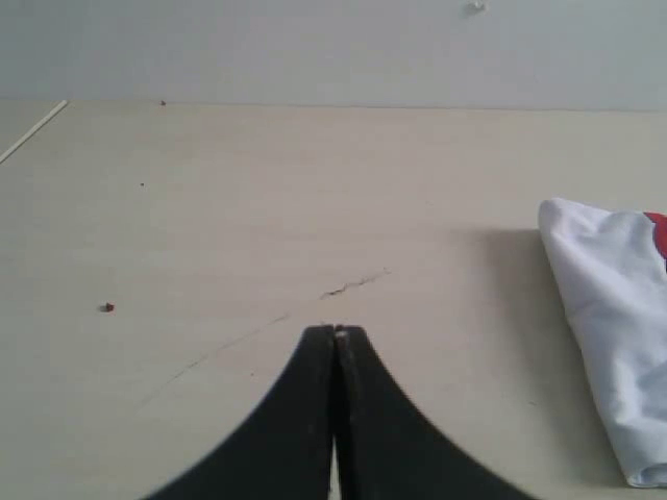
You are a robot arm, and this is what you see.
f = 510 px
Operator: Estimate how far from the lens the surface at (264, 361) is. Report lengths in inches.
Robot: 13.1in
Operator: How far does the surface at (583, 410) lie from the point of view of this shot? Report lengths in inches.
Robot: 12.0in
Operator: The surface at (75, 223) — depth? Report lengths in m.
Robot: 0.459m
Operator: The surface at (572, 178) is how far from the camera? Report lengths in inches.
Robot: 20.9in
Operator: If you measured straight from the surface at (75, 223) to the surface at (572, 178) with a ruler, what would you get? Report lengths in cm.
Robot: 48.2cm
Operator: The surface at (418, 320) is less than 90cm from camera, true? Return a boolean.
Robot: true
